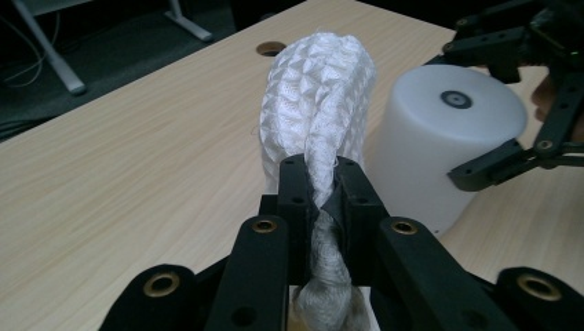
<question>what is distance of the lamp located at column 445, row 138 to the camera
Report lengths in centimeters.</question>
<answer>Roughly 17.0 cm</answer>
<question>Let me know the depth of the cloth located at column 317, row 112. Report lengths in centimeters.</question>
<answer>Roughly 12.3 cm</answer>
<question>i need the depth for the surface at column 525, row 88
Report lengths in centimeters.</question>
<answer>Roughly 39.4 cm</answer>
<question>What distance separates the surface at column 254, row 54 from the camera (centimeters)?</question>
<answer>Roughly 46.4 cm</answer>
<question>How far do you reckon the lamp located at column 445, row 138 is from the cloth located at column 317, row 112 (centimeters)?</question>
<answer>Roughly 9.0 cm</answer>
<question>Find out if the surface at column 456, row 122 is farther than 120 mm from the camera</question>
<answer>Yes</answer>
